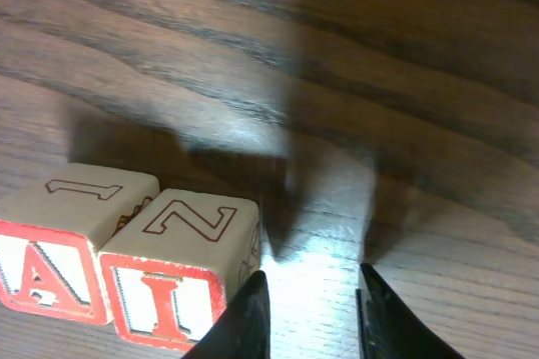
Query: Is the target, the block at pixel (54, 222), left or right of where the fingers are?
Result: left
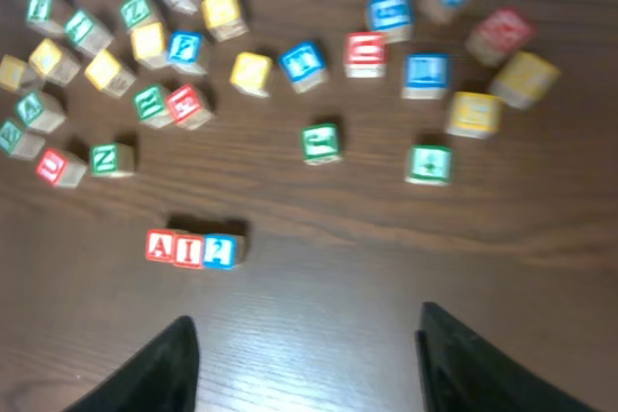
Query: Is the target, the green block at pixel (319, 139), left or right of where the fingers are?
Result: right
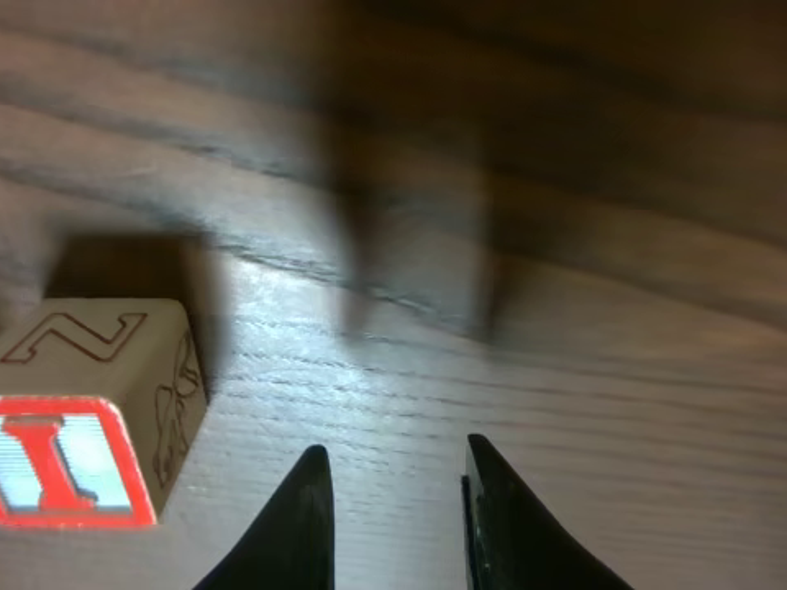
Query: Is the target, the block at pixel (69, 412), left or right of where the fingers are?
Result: left
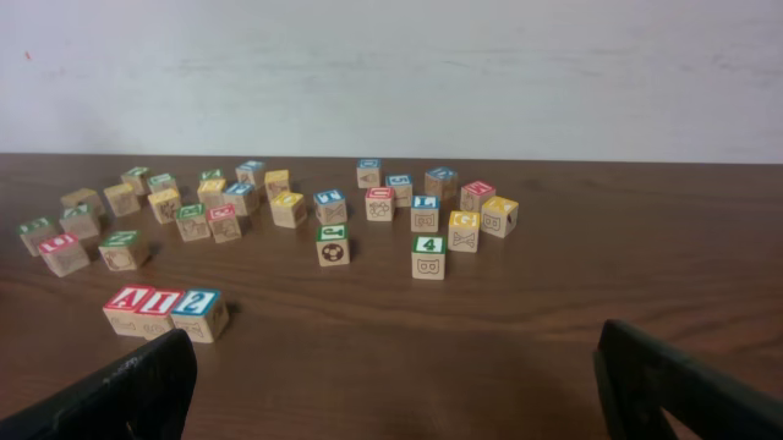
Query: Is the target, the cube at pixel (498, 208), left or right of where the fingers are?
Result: right
